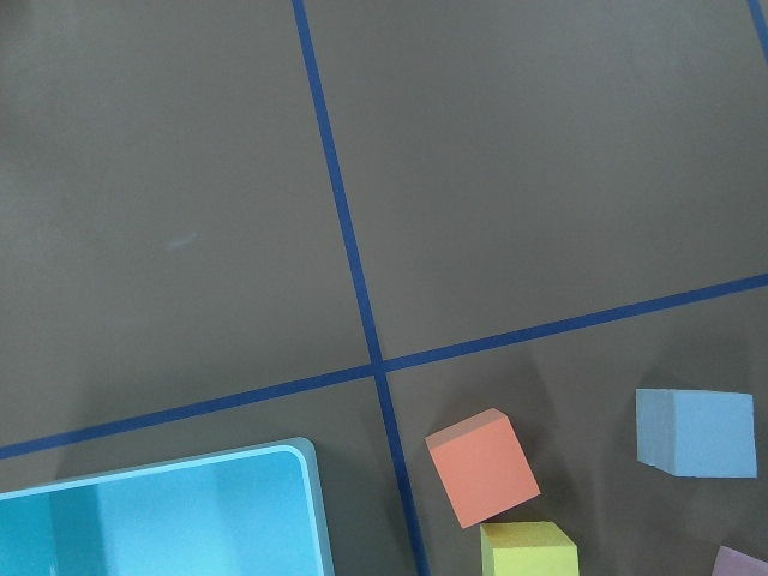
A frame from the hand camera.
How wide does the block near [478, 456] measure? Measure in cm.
6.1 cm
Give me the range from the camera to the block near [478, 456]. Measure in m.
0.402 m
